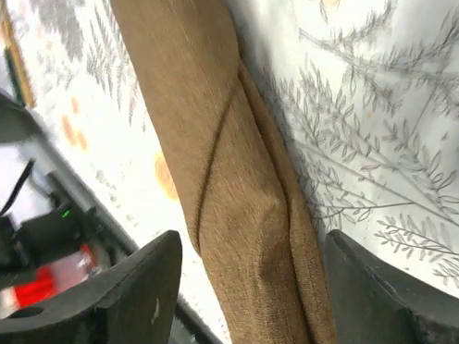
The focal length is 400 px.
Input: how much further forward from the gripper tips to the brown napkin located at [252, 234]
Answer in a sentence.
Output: The forward distance from the fingertips along the tool axis to the brown napkin is 0.021 meters.
